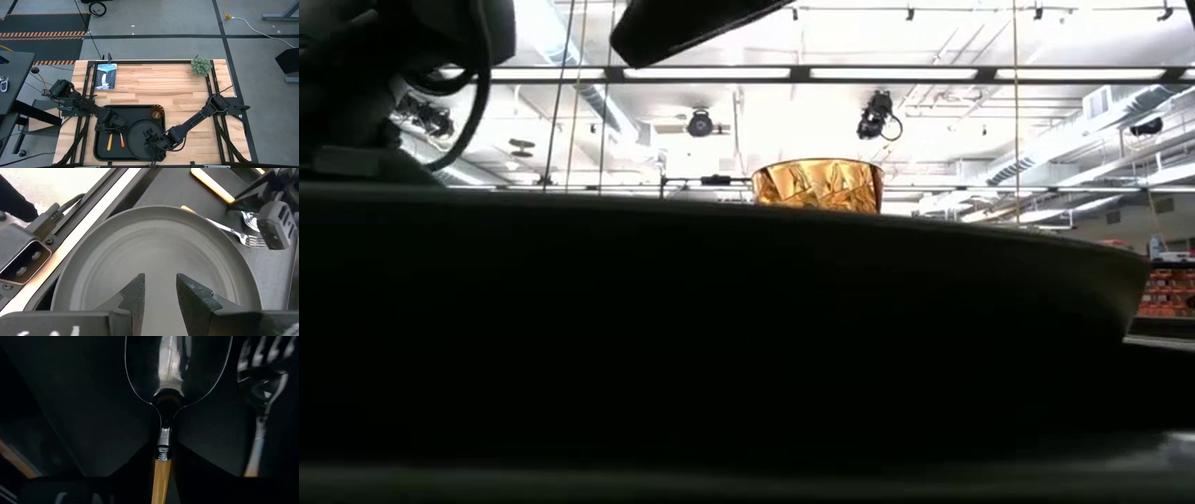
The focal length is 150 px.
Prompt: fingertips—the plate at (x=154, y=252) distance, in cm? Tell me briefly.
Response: The gap between the jaw tips and the plate at (x=154, y=252) is about 10.4 cm.

